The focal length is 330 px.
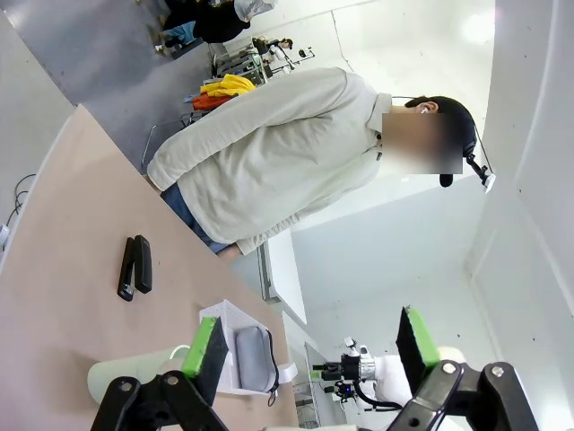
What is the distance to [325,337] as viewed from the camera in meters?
3.448

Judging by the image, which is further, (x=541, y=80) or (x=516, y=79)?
(x=516, y=79)

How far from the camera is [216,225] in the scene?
95.5cm

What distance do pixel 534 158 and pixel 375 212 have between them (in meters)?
1.354

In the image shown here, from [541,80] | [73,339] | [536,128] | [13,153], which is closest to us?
[73,339]

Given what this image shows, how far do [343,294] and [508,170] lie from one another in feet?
6.985

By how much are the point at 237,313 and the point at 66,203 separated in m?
0.506

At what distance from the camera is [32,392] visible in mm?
256

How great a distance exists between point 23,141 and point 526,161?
2.881m

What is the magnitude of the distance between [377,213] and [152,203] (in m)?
2.213

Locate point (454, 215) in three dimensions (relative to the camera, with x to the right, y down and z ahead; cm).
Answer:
(150.0, -5.0, 265.3)

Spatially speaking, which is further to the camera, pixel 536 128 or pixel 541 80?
pixel 536 128

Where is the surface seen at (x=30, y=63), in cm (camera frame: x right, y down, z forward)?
(-130.6, -79.9, 113.3)

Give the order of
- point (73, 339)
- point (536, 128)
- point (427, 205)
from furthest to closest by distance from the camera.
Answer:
point (427, 205) > point (536, 128) > point (73, 339)

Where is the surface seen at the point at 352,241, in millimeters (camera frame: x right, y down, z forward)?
(582, 183, 2864)

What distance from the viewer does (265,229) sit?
1012mm

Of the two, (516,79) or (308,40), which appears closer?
(516,79)

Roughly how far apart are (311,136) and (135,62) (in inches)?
86.20

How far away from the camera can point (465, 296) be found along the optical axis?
118.63 inches

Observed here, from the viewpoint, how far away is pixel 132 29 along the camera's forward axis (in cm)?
223.7

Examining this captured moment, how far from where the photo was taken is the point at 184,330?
0.647 metres

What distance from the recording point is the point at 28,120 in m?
1.123

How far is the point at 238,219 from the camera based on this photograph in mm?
948
